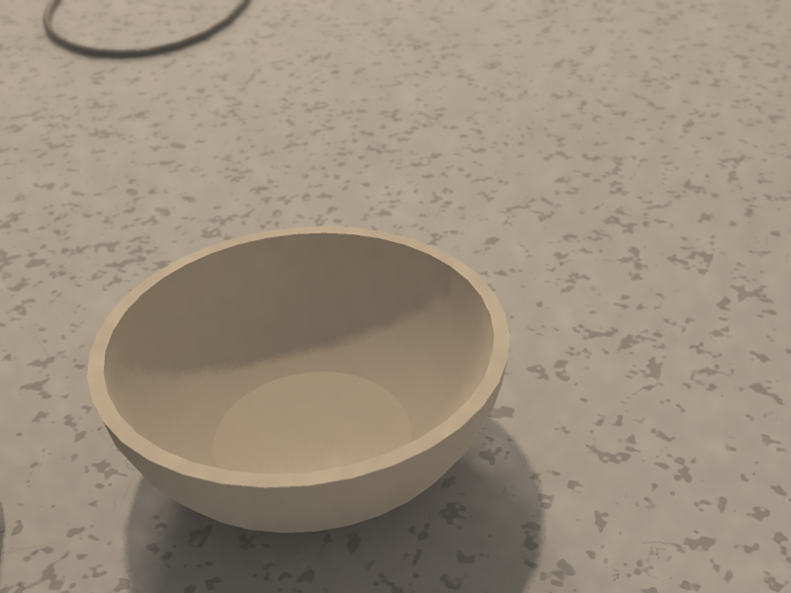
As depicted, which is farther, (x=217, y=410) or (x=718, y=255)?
(x=718, y=255)

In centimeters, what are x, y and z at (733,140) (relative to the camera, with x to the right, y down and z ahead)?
(11.6, -5.4, 31.6)

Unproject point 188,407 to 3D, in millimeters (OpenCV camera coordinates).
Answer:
(-45, 24, 200)

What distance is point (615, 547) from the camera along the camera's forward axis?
0.578 ft

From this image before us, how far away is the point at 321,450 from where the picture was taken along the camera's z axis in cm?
19.4

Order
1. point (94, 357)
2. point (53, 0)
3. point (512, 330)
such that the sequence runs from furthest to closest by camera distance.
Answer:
1. point (53, 0)
2. point (512, 330)
3. point (94, 357)

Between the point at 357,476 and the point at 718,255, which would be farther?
the point at 718,255

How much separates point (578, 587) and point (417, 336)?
6.7 cm

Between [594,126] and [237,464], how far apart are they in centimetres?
19.8

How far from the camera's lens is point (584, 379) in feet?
0.710

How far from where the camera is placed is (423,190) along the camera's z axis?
294 mm

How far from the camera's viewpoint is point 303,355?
217 millimetres

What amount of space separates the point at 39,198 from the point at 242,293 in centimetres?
12.0

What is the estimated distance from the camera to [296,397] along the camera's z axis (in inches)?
8.19

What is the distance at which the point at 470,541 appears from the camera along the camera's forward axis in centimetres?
17.8

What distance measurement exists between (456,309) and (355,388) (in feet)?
0.099

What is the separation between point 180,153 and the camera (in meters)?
0.322
